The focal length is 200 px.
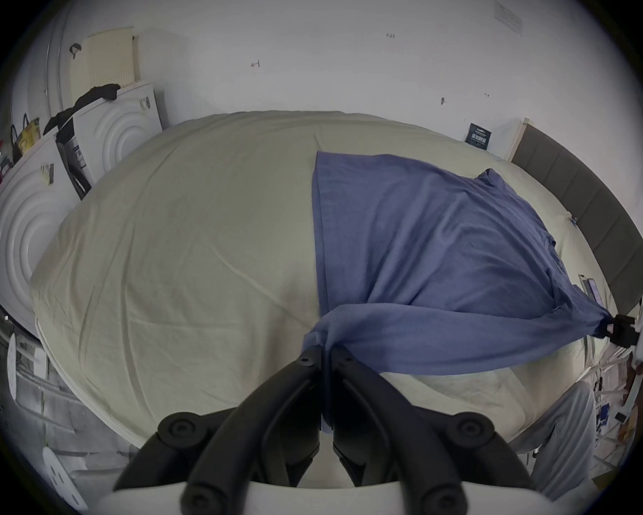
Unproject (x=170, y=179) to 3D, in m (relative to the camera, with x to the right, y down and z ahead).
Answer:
(-0.337, -0.176, 0.346)

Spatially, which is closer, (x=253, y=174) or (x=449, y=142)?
(x=253, y=174)

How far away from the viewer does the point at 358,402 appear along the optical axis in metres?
0.06

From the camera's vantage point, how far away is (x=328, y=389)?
0.09 meters

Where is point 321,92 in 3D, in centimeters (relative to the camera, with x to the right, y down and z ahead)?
(-0.2, -83.3, 79.0)

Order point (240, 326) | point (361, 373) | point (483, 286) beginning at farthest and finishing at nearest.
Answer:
point (483, 286)
point (240, 326)
point (361, 373)

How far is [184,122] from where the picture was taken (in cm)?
72.5

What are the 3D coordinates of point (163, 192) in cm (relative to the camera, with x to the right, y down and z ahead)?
(-32.3, -13.4, 31.4)

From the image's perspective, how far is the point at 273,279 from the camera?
0.21 metres

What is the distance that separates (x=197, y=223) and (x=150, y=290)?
118 millimetres

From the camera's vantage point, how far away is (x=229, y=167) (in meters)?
0.36

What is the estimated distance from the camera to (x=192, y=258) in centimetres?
22.0

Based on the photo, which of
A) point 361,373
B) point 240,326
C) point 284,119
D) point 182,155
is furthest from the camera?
point 284,119

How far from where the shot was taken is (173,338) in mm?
156

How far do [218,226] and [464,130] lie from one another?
4.375 ft

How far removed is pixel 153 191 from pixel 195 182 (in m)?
0.11

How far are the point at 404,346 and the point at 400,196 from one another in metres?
0.26

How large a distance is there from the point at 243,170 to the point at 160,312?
0.30m

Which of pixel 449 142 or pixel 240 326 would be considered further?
pixel 449 142

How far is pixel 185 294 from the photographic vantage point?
0.621 feet

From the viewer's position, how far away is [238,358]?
0.505ft

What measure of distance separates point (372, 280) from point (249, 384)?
0.16 meters

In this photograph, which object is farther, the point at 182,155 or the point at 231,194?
the point at 182,155
